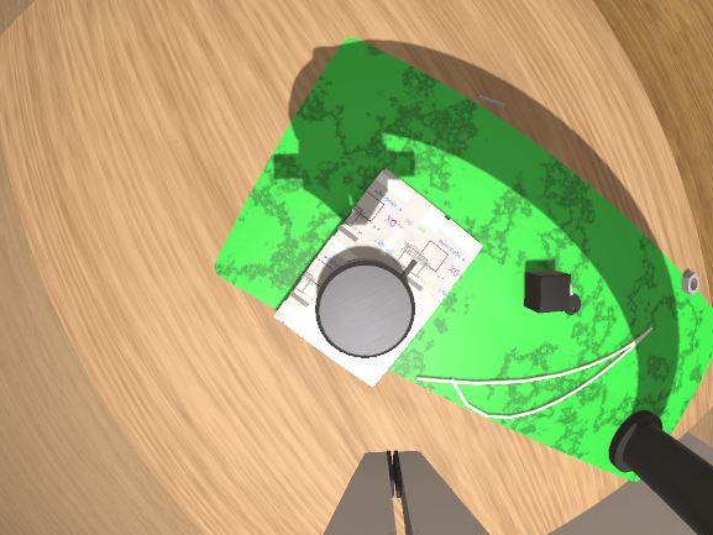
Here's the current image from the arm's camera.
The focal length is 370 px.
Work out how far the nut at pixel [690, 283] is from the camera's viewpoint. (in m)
0.344 m
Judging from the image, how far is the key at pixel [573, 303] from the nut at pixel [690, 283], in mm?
194 mm
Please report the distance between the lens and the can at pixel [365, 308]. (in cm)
30.9 cm
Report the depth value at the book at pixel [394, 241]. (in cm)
33.9 cm
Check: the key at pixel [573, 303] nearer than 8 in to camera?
No
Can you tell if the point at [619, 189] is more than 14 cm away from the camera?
Yes
